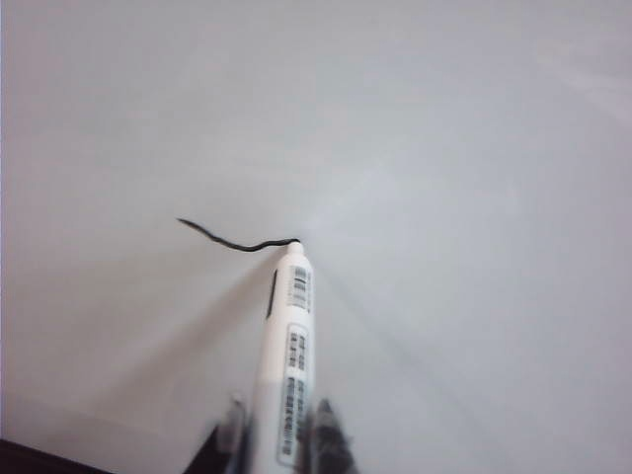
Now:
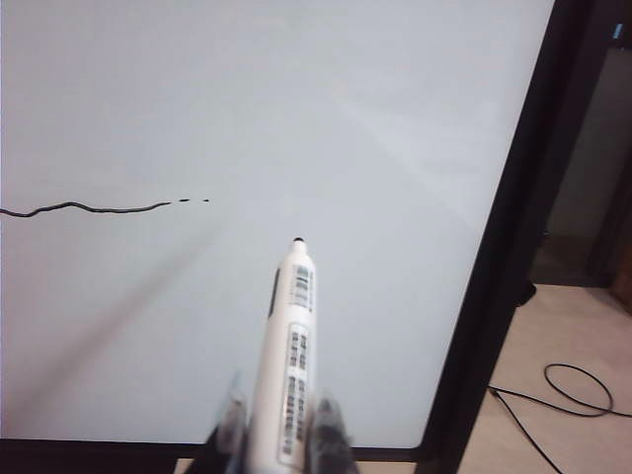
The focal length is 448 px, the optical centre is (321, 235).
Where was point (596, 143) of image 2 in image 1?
out of view
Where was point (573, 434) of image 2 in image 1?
out of view
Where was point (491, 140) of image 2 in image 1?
out of view
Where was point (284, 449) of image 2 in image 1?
moved
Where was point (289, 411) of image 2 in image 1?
moved
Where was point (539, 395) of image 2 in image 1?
out of view
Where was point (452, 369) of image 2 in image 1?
out of view
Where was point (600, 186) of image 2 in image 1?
out of view
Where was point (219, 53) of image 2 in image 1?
out of view
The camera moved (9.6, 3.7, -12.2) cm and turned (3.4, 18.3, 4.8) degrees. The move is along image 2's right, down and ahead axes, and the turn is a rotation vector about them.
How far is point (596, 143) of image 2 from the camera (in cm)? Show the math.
Same point in image 1: out of view, so can't triangulate
Estimated depth ≈ 254.0 cm
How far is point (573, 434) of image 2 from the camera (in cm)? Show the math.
Same point in image 1: out of view, so can't triangulate
Estimated depth ≈ 152.0 cm
